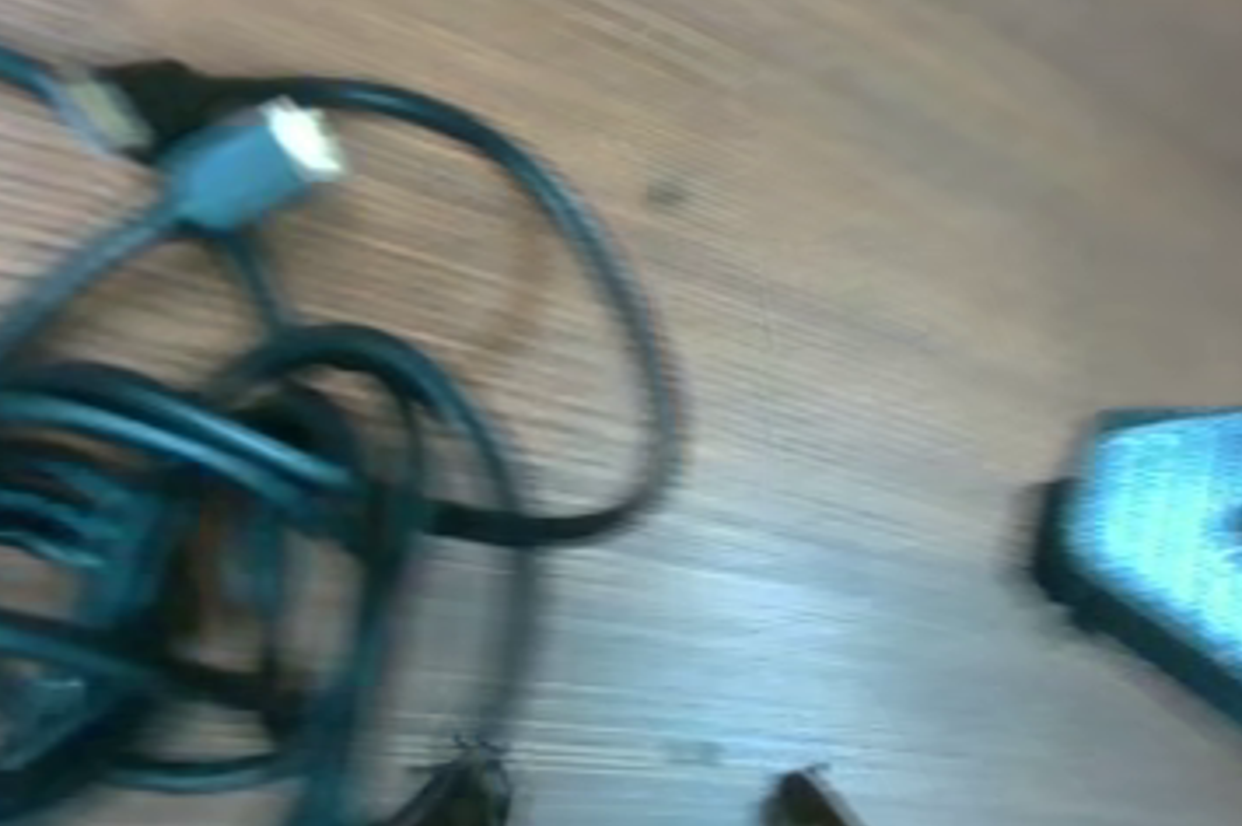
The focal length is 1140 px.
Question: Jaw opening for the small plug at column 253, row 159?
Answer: ~16 mm.

